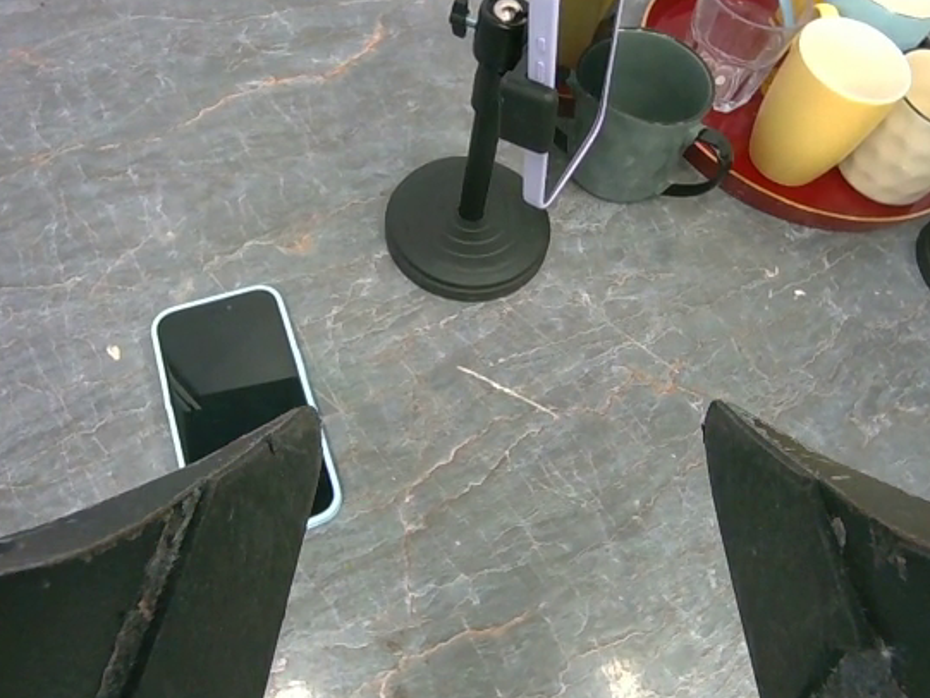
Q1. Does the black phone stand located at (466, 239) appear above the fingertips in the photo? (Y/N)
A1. Y.

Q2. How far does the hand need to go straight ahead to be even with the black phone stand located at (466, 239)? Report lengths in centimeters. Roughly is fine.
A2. 25 cm more.

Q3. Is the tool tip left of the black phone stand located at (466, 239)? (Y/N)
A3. N

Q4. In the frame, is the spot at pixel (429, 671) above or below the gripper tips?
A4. In the frame, the spot at pixel (429, 671) is below the gripper tips.

